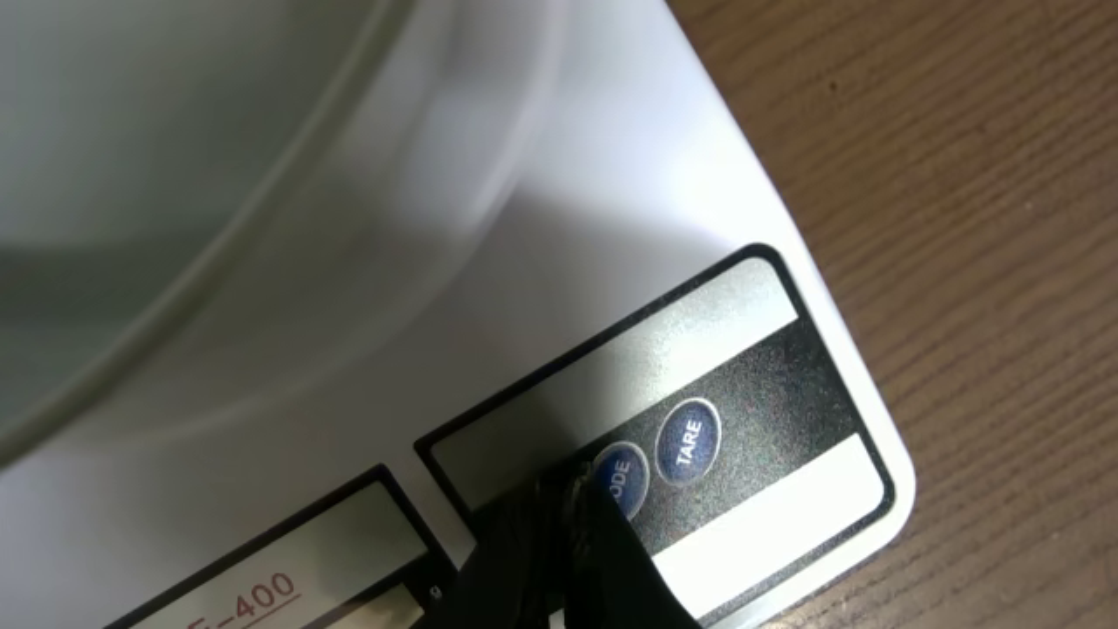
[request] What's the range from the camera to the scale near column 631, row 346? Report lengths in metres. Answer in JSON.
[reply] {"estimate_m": 0.094}
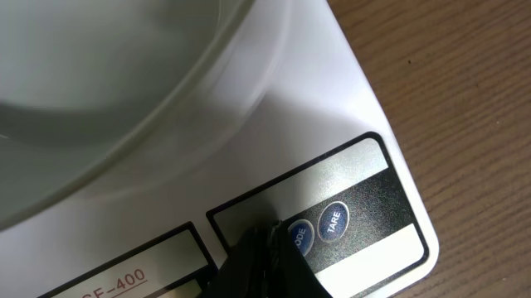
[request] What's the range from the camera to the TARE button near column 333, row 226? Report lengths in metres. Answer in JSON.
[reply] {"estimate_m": 0.099}
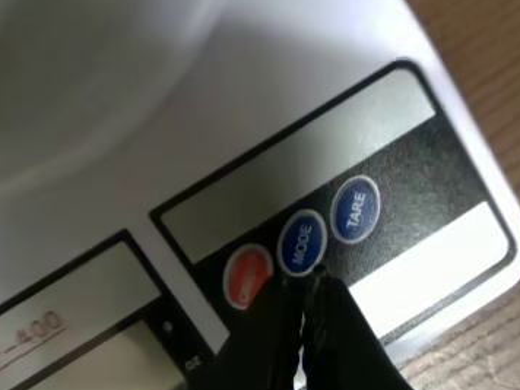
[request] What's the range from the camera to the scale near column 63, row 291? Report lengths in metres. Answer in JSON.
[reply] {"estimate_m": 0.104}
